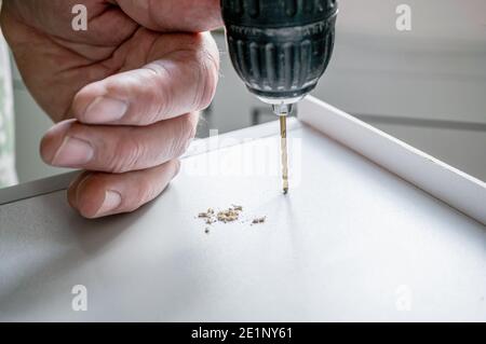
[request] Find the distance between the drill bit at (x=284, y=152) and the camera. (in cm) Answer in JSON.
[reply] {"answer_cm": 45.4}
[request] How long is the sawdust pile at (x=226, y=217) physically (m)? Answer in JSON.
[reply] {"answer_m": 0.028}
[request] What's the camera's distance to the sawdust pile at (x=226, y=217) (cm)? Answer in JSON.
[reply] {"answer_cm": 44.9}
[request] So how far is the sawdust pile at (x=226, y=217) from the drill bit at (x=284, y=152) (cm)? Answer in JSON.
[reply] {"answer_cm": 3.7}
